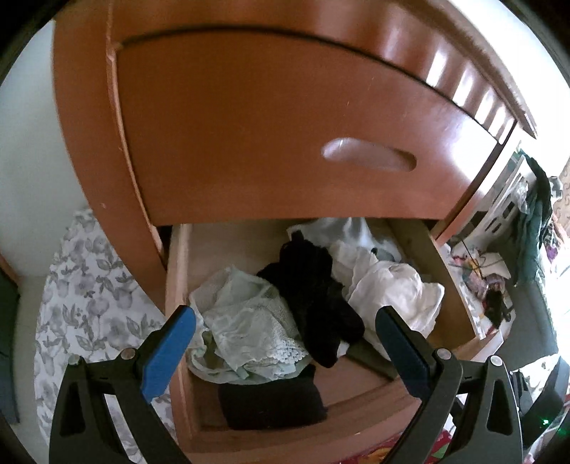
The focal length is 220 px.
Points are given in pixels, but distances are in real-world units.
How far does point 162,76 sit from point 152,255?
0.157m

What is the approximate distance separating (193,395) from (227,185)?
0.615 feet

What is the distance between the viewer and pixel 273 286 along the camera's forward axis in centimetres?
23.4

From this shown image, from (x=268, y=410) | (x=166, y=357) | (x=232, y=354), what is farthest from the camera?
(x=232, y=354)

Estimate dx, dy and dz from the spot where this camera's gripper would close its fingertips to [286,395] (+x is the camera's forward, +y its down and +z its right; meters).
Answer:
(0.014, 0.084, 0.002)

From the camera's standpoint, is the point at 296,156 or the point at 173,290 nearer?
the point at 296,156

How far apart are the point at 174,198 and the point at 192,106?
7.3cm

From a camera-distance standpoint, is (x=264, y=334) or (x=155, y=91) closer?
(x=155, y=91)

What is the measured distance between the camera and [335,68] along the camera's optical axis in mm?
94

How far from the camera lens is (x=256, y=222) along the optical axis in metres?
0.314

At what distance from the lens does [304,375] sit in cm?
18.4

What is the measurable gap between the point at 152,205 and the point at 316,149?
0.130 meters

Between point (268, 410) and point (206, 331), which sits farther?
point (206, 331)

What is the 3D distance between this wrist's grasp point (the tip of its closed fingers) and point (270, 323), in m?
0.071

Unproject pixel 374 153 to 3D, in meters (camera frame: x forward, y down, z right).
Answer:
(0.154, -0.073, 0.072)

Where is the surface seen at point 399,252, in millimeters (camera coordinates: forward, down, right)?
(324, 11, 188)

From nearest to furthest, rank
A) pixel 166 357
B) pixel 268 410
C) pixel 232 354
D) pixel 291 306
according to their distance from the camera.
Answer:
1. pixel 166 357
2. pixel 268 410
3. pixel 232 354
4. pixel 291 306

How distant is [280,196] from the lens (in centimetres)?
17.3

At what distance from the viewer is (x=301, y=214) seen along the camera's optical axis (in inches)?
7.65

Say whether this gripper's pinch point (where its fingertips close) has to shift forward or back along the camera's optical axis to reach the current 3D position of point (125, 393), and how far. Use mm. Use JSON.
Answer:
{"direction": "back", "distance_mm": 88}

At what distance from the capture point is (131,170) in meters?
0.115

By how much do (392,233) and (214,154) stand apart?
33.9 cm

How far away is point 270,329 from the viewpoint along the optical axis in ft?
0.608

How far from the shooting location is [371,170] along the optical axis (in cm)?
16.6

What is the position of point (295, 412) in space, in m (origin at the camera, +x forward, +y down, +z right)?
(0.133, 0.130, 0.009)

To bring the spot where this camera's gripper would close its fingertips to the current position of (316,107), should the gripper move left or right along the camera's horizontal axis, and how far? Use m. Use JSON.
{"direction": "right", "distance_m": 0.020}

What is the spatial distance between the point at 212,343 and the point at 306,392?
3.69 inches
